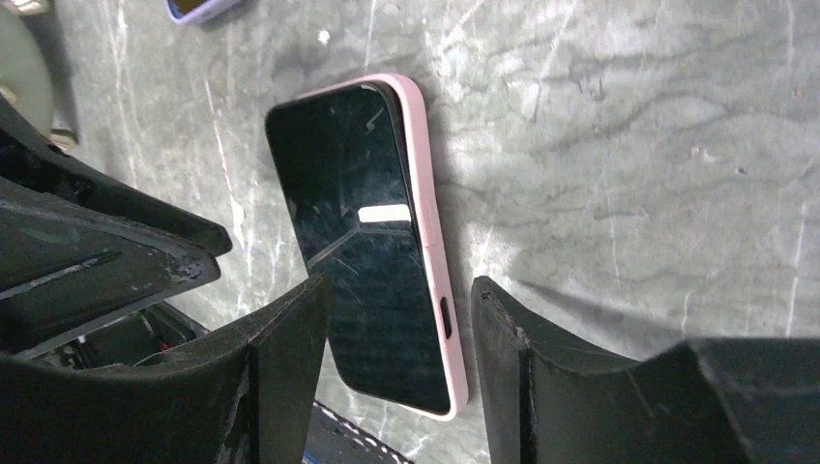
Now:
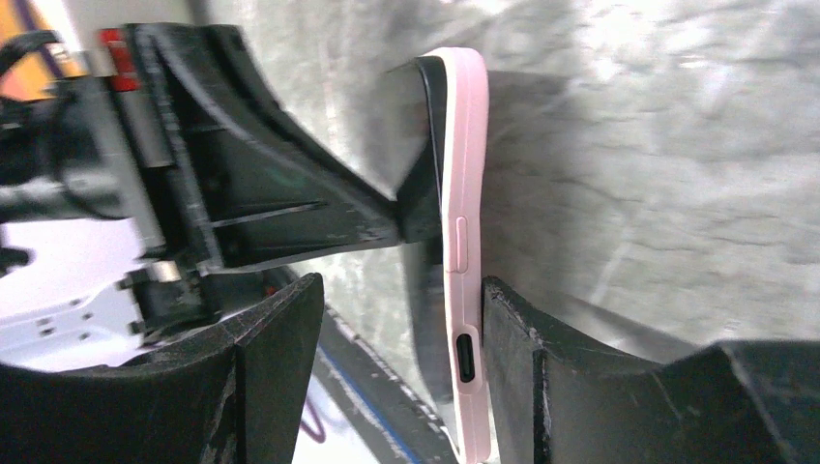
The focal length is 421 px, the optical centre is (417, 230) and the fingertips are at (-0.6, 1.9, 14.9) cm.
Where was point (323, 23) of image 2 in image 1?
[206, 65]
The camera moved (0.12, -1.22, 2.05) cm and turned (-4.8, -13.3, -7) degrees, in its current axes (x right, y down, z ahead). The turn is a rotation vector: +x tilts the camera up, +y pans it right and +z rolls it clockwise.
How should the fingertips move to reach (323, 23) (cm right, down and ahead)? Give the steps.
Same point in image 1: (206, 65)
Lens distortion: small, but the parallax is too slight for a reliable depth
Depth by eye ≈ 24.2 cm
Right of the camera = (x − centre x) × depth / focal length = (323 − 417) × 24.2 / 421 = -5.4 cm
Down from the camera = (y − centre y) × depth / focal length = (23 − 230) × 24.2 / 421 = -11.9 cm
From the fingertips = (right, down, depth) − fingertips = (-5.4, -11.9, 24.2) − (-0.6, 1.9, 14.9) = (-4.8, -13.8, 9.3) cm
Between the fingers? no
